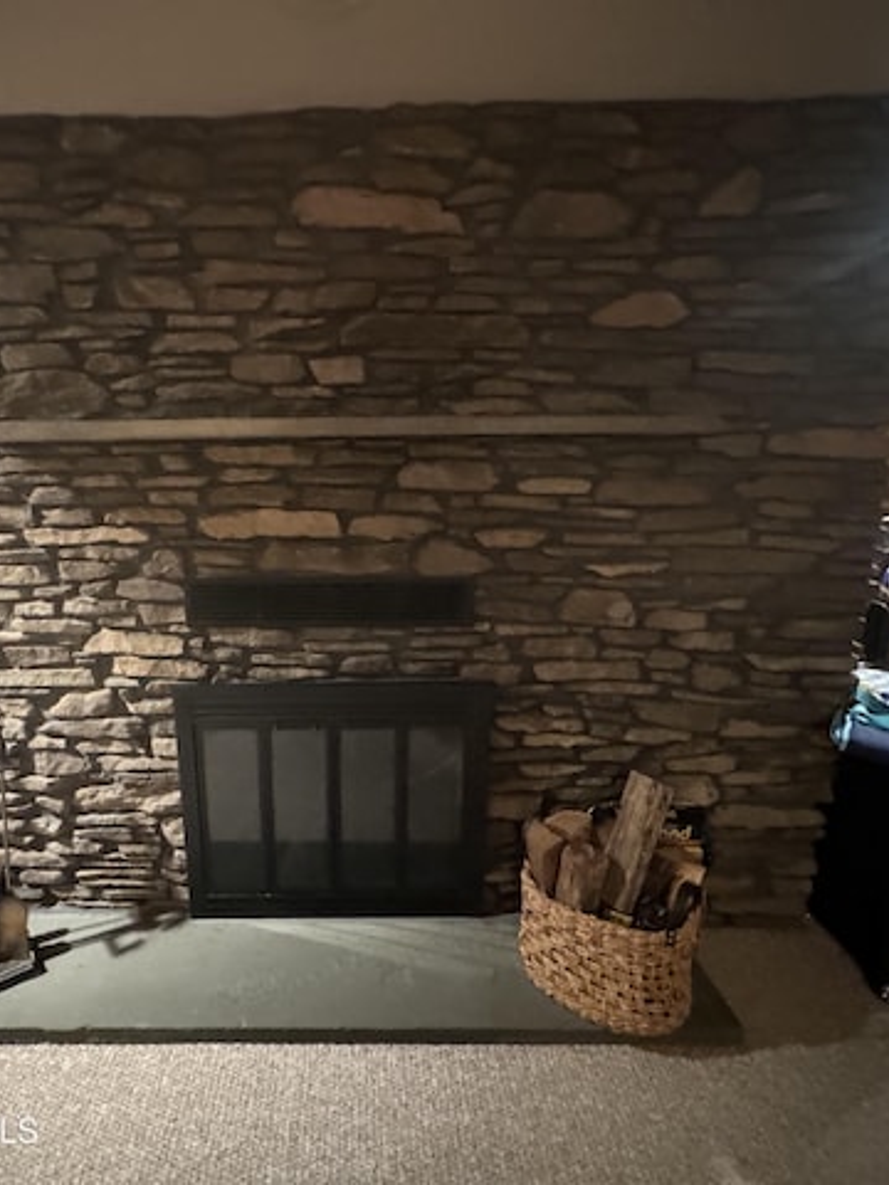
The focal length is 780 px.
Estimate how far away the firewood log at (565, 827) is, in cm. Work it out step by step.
Opposite edges: (545, 824), (593, 824)
Real size ≈ 13.7 cm
Size in pixels = 593 - 545 = 48 px
Depth = focal length × real size / size in pixels = 780 × 13.7 / 48 = 222.6 cm
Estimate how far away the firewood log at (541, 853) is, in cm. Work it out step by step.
Opposite edges: (533, 818), (554, 897)
Real size ≈ 22.4 cm
Size in pixels = √((554 - 533)² + (897 - 818)²) = 82 px
Depth = focal length × real size / size in pixels = 780 × 22.4 / 82 = 213.1 cm
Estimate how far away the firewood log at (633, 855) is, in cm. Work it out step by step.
Opposite edges: (656, 779), (609, 914)
Real size ≈ 37.7 cm
Size in pixels = √((656 - 609)² + (914 - 779)²) = 143 px
Depth = focal length × real size / size in pixels = 780 × 37.7 / 143 = 205.6 cm
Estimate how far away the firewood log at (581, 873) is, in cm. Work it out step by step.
Opposite edges: (586, 843), (574, 909)
Real size ≈ 18.1 cm
Size in pixels = √((586 - 574)² + (909 - 843)²) = 67 px
Depth = focal length × real size / size in pixels = 780 × 18.1 / 67 = 210.7 cm
